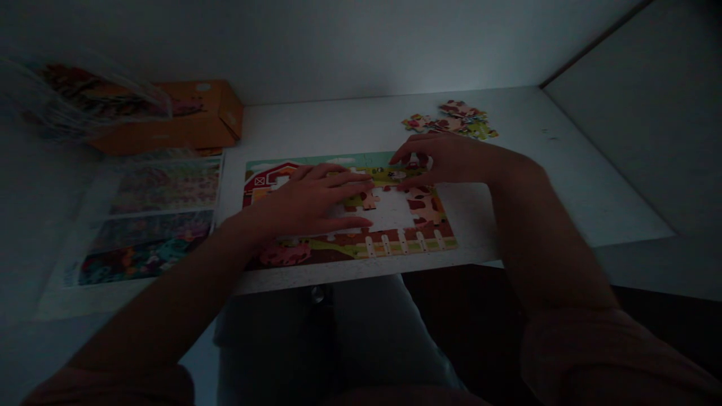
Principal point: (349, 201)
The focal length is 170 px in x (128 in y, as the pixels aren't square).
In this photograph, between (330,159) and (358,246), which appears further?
(330,159)

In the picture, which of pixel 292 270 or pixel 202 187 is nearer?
pixel 292 270

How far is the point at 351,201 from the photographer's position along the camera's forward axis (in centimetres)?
27.6

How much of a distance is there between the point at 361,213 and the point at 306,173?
11.3 cm

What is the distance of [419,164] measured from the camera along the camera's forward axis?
304mm

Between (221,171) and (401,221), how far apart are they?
0.316 m

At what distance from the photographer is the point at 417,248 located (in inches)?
9.87

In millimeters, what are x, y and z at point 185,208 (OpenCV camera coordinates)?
(-250, 15, 266)

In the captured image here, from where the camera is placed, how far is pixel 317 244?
0.820ft

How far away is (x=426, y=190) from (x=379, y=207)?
0.286ft

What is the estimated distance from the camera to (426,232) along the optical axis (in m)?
0.259

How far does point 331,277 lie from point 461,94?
1.742ft

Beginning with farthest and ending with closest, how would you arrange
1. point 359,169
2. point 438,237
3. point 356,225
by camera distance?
point 359,169
point 438,237
point 356,225

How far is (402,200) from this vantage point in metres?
0.280

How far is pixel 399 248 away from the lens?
24.9 cm

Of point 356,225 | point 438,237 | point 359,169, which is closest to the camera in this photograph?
point 356,225

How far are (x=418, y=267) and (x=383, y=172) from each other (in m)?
0.197

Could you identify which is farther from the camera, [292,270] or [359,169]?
[359,169]

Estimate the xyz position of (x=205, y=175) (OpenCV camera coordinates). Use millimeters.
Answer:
(-240, -56, 289)

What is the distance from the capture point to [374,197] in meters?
0.280

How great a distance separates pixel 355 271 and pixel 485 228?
0.212m

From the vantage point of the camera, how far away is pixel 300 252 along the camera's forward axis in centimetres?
24.5

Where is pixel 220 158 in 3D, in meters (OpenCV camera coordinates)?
(-0.225, -0.098, 0.303)
